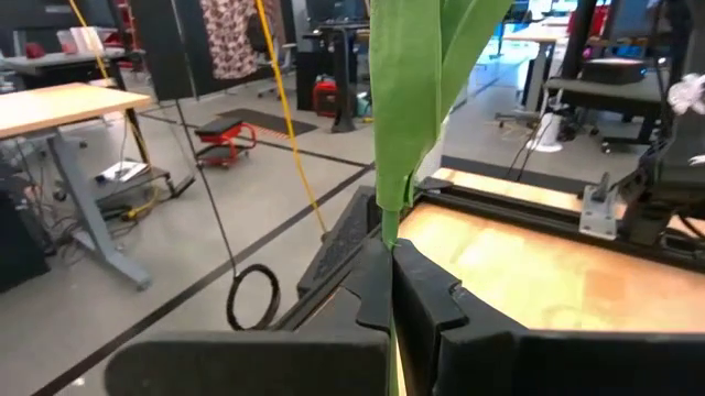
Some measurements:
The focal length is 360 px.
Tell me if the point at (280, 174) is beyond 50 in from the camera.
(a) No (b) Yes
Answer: (b) Yes
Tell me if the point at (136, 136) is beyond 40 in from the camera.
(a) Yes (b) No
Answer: (a) Yes
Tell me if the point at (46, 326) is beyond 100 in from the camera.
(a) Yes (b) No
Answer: (b) No
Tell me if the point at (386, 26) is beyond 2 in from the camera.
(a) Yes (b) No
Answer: (a) Yes
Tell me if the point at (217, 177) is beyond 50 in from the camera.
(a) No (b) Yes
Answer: (b) Yes
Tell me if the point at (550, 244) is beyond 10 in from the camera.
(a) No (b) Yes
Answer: (b) Yes
